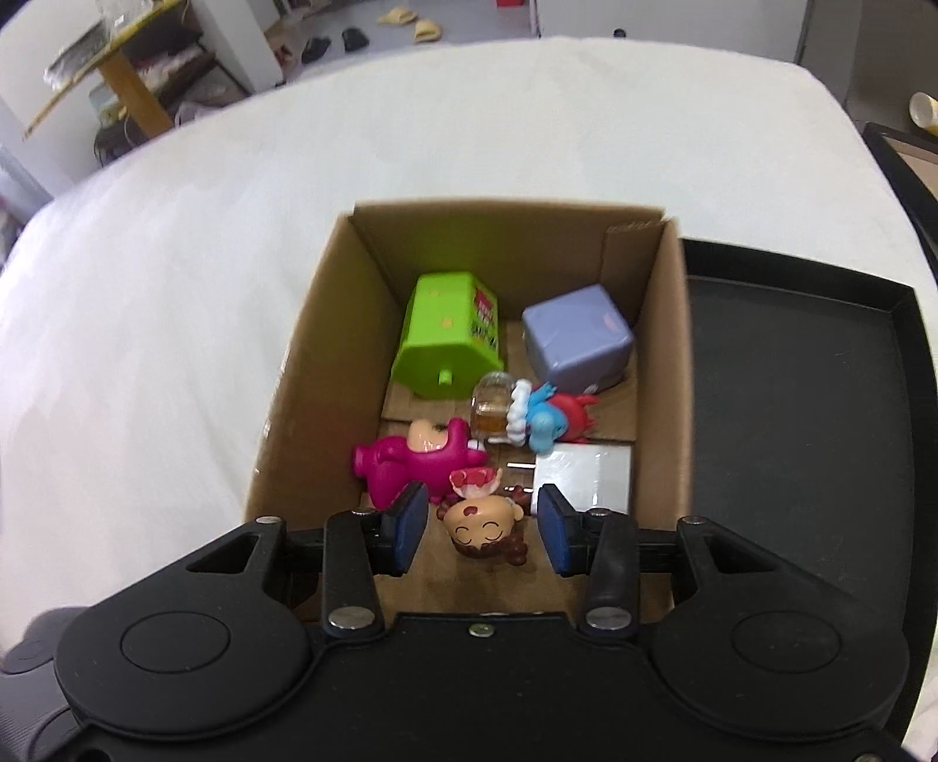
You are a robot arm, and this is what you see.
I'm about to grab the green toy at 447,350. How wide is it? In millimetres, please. 49 millimetres
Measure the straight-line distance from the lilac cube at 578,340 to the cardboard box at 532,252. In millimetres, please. 48 millimetres
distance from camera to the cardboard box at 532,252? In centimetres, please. 20.5 centimetres
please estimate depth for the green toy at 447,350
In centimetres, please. 21.0 centimetres
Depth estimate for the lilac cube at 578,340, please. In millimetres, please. 200 millimetres
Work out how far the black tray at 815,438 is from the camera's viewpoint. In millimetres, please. 211 millimetres
